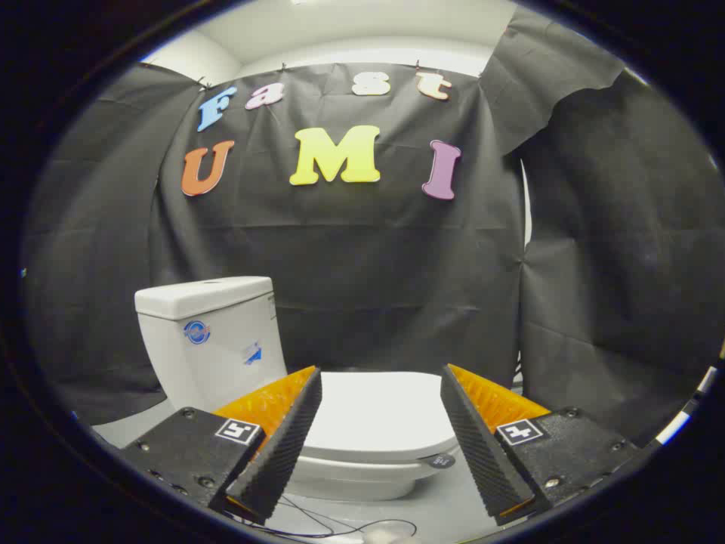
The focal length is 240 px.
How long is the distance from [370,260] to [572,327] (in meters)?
0.88

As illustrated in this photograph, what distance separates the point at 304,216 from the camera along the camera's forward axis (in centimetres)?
104.6

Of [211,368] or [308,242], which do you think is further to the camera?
[308,242]

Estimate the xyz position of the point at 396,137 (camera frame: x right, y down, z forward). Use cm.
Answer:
(13.8, -71.0, 95.3)

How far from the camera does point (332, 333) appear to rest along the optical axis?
3.665 feet

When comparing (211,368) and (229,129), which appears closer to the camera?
(211,368)

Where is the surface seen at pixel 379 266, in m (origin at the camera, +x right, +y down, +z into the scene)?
(0.074, -0.029, 1.066)

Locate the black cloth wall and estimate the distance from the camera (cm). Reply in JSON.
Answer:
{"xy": [386, 264], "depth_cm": 106.3}

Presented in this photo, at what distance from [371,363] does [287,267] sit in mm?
660

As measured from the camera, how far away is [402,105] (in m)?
0.93

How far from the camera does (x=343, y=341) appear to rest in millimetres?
1119

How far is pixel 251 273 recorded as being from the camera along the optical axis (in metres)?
1.10

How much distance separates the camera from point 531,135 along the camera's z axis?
598mm

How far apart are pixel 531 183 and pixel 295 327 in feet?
4.27

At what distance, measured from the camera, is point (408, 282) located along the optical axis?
106.8 cm

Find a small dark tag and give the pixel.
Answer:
[438, 460]

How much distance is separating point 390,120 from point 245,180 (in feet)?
2.57

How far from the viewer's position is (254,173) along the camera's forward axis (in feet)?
3.38

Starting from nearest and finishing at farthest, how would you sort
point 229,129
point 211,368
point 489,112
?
1. point 211,368
2. point 489,112
3. point 229,129
